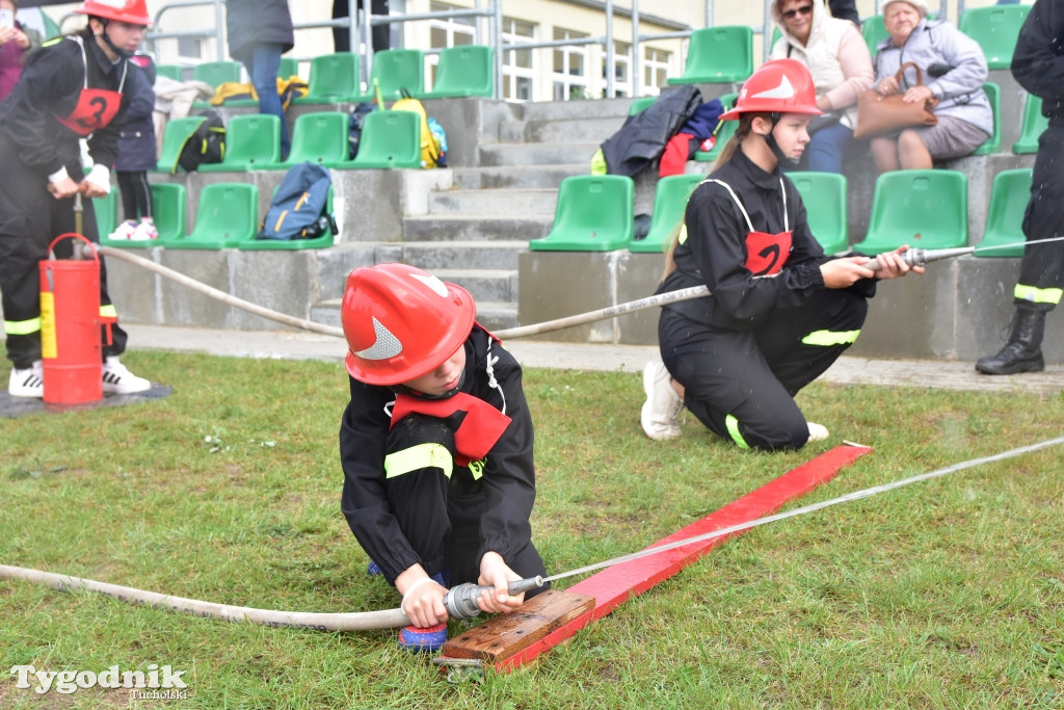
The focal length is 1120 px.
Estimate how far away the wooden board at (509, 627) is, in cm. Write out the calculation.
Edge pixels: (457, 658), (582, 594)
Physical size: about 37.0 cm
Size in pixels = sqrt((582 - 457)^2 + (658 - 594)^2) = 140 px
Distance from the camera = focal length * physical size / size in pixels = 1120 * 37.0 / 140 = 296.0 cm
